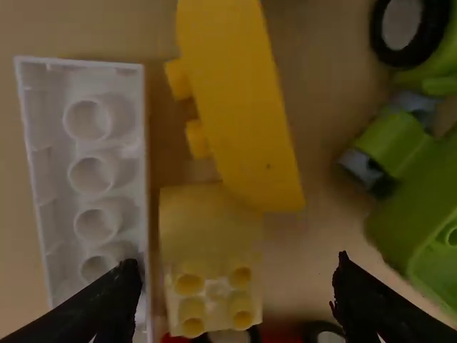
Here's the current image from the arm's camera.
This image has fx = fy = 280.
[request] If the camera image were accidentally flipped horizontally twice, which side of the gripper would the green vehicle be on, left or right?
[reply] right
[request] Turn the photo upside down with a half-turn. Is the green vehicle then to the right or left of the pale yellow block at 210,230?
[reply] left
